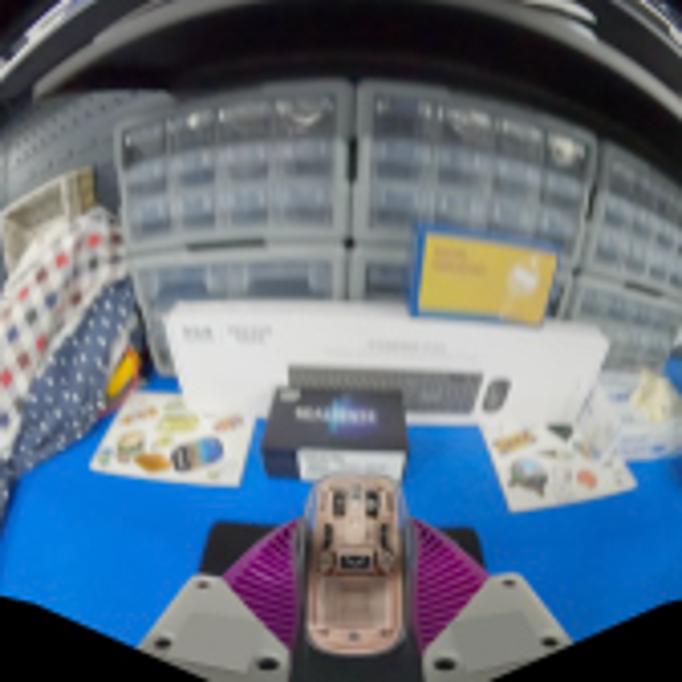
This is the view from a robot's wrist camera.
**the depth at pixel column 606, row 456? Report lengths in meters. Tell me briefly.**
Looking through the camera, pixel column 606, row 456 is about 0.351 meters away.

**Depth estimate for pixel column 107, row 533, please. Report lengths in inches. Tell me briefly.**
The z-distance from the camera to pixel column 107, row 533 is 10.7 inches.

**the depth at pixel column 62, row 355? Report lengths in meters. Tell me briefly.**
Pixel column 62, row 355 sits 0.356 meters from the camera.

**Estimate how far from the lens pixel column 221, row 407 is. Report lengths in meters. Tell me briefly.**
The distance between the lens and pixel column 221, row 407 is 0.431 meters.

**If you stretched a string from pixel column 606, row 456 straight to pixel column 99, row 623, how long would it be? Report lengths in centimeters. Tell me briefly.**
The straight-line distance between pixel column 606, row 456 and pixel column 99, row 623 is 61.5 centimeters.

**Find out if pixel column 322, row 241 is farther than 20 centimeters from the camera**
Yes.

